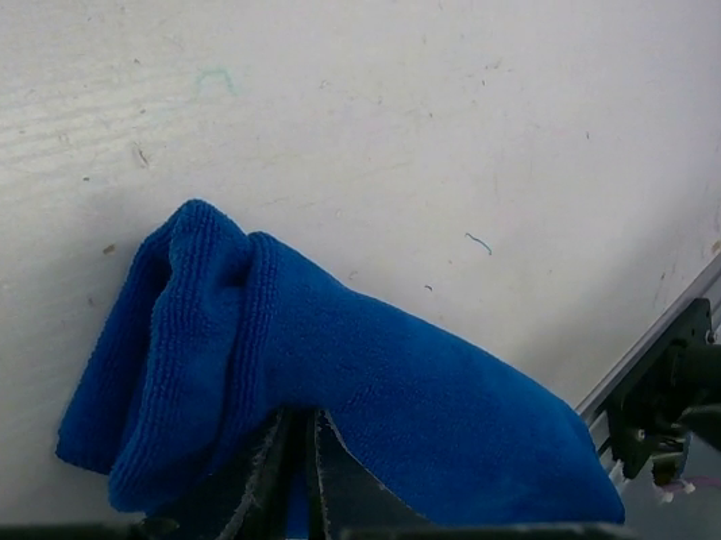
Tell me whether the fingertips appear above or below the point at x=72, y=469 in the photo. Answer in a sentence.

The fingertips appear above the point at x=72, y=469 in the photo.

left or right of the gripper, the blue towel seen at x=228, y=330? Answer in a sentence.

For alignment with the blue towel seen at x=228, y=330, the direction of travel is left.

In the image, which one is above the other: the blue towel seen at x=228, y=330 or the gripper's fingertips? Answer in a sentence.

The blue towel seen at x=228, y=330 appears above the gripper's fingertips in the image.

